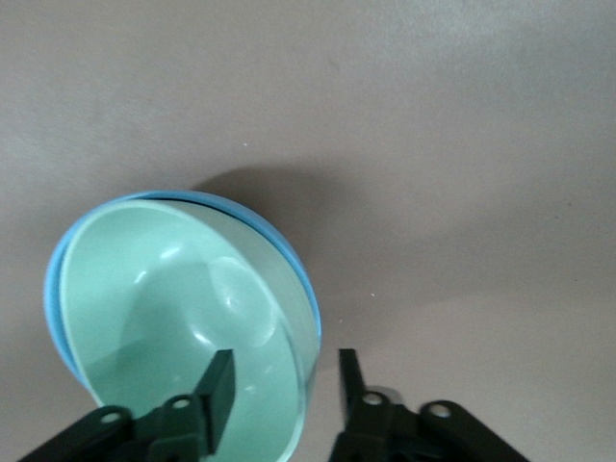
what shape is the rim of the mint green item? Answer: Its rim is round, looking like an oval from this angle.
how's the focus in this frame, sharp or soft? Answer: a bit soft
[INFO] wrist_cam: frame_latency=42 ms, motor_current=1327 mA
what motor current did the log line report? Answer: The log line reported a motor current of 1327 mA.
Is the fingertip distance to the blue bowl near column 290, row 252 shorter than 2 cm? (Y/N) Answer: N
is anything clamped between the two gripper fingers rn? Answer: no, the gap looks empty
